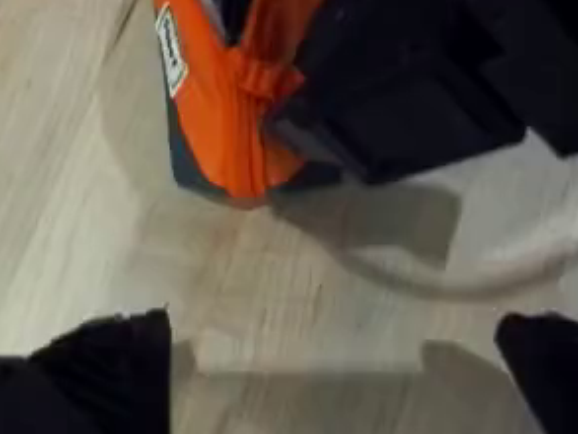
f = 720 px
[request] How much distance separates the camera from the surface at column 129, row 119, in millimetres?
[reply] 345
[request] Out of the surface at column 500, row 249 and the surface at column 411, row 172, which is closer in?
[reply] surface at column 411, row 172
[request] Estimate the depth separation of the surface at column 460, row 285 relative to the surface at column 235, row 146. Give it in millimetres.
[reply] 43
[request] distance from camera to the surface at column 352, row 231, in millimetres?
[reply] 331
[request] Depth reading at the surface at column 409, row 429, in millimetres?
[reply] 305
[request] Between the surface at column 409, row 429 and the surface at column 411, row 172, what's the distance, in millimetres?
[reply] 137
